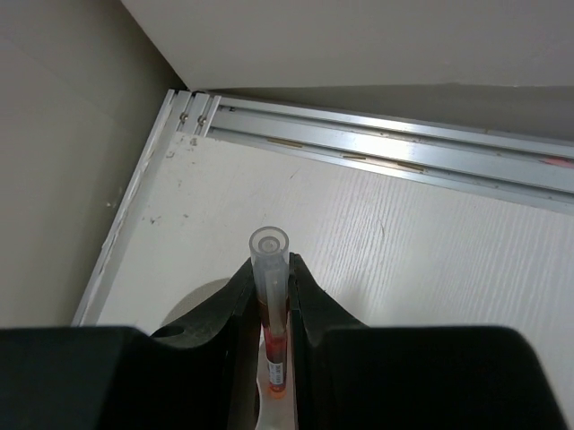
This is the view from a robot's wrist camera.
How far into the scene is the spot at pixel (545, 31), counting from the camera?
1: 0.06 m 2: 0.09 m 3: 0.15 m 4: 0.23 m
4

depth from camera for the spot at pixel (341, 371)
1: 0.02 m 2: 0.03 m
2

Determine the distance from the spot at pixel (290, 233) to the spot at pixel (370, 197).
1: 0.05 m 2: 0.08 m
2

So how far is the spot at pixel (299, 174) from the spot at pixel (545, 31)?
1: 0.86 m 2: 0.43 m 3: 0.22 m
3

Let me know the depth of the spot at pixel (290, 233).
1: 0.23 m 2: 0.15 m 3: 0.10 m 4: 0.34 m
4

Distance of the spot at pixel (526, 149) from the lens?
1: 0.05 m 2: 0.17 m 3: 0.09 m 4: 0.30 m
4

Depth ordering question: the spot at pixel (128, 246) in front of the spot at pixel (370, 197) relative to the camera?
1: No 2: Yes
1

